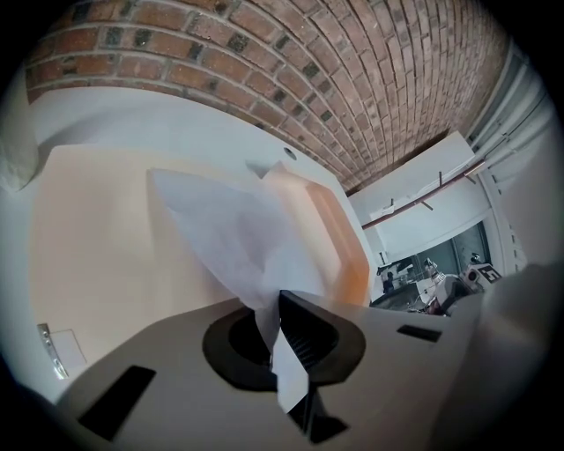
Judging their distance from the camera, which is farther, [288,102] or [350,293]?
[288,102]

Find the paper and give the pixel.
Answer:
(232, 240)

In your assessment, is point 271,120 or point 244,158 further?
point 271,120

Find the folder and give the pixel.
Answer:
[97, 247]

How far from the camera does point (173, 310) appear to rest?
0.288 ft

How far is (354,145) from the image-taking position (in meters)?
0.591

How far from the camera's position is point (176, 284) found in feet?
0.327

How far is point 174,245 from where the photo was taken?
0.369 ft

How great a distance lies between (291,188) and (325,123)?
0.366 meters

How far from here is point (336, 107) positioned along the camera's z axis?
14.02 inches

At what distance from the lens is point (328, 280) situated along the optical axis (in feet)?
0.821

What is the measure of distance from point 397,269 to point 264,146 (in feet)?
9.567

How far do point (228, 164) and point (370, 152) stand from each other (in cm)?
89.2

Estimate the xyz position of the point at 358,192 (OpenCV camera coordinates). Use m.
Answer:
(0.743, -0.313, 1.114)

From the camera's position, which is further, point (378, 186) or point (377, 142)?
point (378, 186)

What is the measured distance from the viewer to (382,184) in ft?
3.150

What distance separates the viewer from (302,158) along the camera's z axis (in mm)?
481

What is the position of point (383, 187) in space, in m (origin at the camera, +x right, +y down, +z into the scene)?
(0.912, -0.337, 0.954)

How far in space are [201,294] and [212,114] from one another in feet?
1.213
